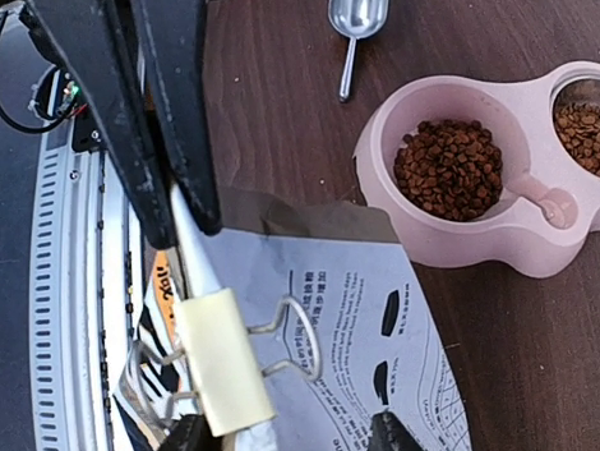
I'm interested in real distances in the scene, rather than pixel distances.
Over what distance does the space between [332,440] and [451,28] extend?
1.401 ft

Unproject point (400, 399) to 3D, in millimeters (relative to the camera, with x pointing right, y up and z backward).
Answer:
(39, -67, -156)

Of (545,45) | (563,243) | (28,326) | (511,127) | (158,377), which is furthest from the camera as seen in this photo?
(545,45)

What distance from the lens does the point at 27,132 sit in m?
0.414

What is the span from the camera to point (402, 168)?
0.353m

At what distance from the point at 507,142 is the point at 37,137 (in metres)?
0.479

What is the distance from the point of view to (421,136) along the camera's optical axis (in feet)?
1.155

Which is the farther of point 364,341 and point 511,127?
point 511,127

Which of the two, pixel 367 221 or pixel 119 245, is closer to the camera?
pixel 367 221

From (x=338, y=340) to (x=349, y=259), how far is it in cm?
2.6

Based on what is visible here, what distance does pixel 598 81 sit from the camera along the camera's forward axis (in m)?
0.327

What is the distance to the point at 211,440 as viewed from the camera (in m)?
0.086

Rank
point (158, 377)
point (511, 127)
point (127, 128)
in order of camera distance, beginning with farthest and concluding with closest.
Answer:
point (511, 127)
point (158, 377)
point (127, 128)

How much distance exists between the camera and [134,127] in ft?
0.241

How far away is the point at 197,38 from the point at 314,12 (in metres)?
0.415

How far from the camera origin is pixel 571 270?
32.2 cm

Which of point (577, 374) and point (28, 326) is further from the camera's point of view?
point (28, 326)

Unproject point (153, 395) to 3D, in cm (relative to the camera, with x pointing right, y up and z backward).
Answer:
(-5.3, -6.3, -14.5)

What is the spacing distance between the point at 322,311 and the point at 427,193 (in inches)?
9.12

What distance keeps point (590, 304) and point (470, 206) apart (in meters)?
0.141

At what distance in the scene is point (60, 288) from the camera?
1.189 feet

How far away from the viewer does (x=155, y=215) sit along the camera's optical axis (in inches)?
3.12

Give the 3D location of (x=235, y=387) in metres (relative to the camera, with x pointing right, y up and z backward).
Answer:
(-0.011, -0.029, -0.072)
